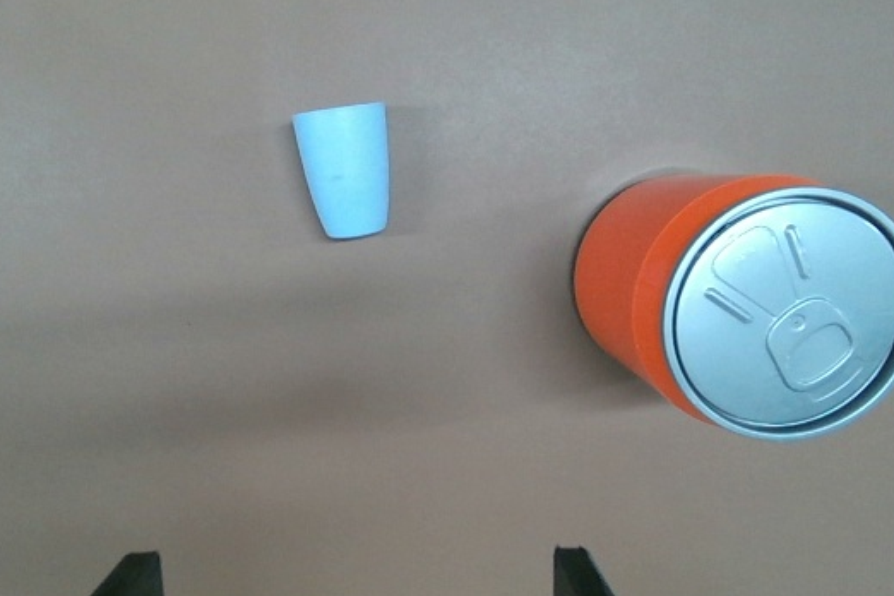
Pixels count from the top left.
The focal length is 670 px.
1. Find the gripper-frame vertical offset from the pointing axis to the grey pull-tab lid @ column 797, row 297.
You'd move 1.7 in up.
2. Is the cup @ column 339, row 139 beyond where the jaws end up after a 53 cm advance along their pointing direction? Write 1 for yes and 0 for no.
0
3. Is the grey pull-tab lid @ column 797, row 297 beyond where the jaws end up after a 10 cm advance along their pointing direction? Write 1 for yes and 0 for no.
1
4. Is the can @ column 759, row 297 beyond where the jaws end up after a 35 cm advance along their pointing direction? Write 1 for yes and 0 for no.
0
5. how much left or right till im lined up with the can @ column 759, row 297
Should be 9.4 in right.
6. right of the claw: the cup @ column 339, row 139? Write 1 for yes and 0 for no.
0
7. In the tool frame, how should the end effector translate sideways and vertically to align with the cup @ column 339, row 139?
The gripper should go 1.4 in left and 6.2 in up.
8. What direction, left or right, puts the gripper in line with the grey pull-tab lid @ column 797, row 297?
I'd say right.
